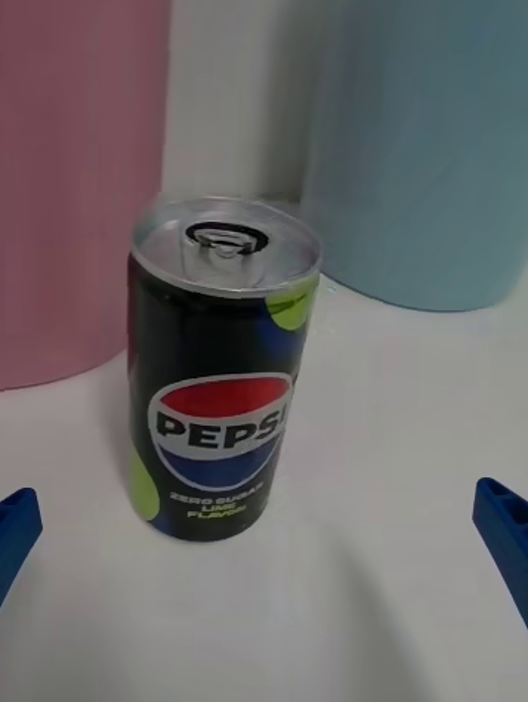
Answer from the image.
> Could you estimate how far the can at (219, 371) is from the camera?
15.1 cm
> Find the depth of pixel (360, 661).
17.0 cm
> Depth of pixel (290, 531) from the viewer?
20.6 cm
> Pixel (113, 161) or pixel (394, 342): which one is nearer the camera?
pixel (113, 161)
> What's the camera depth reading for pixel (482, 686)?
16.8 cm
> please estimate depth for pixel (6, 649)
16.2 cm
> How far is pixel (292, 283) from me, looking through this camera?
14.5 cm
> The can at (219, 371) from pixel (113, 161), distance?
10.8 cm
